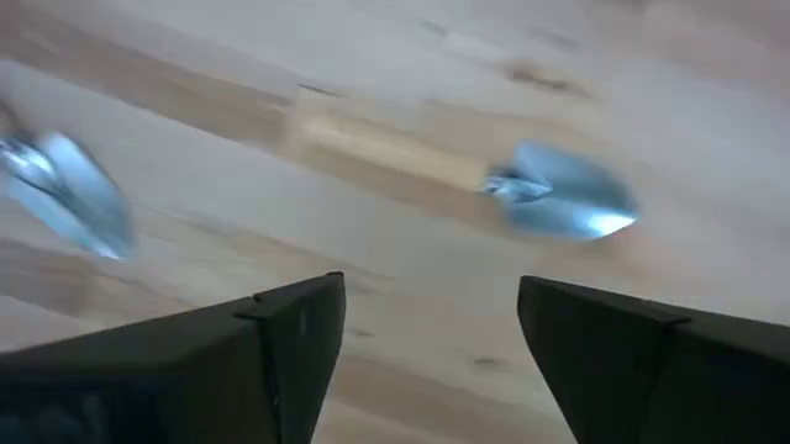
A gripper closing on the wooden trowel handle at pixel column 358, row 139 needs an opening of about 1.9 centimeters.
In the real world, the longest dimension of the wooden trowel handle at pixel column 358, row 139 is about 9.9 centimeters.
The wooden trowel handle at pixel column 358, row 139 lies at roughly 21.1 centimeters from the camera.
